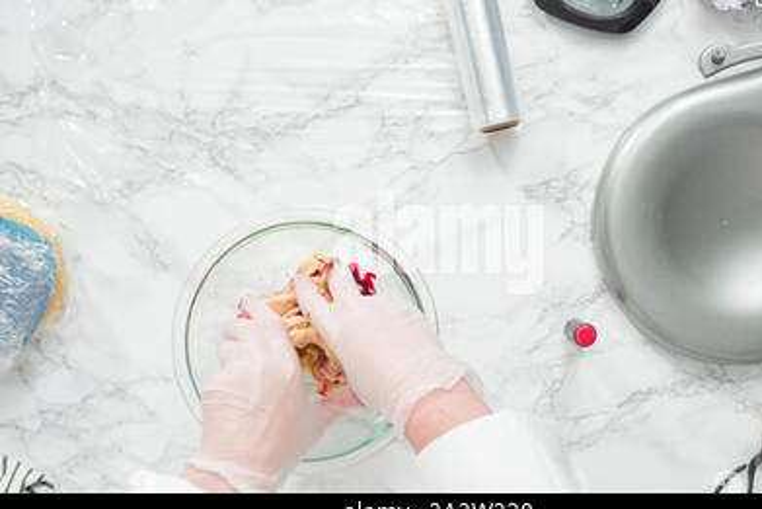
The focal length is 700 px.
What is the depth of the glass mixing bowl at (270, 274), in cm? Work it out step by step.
Edges: (173, 340), (391, 430)
Real size ≈ 26.8 cm
Apparent size = √((391 - 173)² + (430 - 340)²) = 236 px
Depth = focal length × real size / apparent size = 700 × 26.8 / 236 = 79.5 cm
